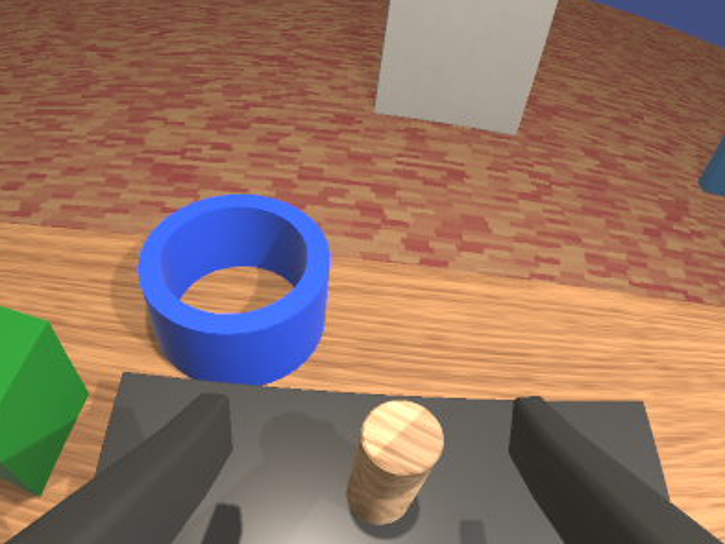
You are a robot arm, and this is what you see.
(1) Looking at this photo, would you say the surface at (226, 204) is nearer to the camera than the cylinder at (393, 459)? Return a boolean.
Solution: False
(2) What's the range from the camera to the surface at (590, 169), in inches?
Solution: 70.6 inches
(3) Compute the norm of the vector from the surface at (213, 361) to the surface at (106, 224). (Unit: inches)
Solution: 49.6 inches
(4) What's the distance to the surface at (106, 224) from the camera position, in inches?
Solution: 51.8 inches
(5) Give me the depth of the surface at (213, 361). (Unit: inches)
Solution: 9.4 inches
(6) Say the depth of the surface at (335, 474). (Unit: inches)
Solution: 7.5 inches
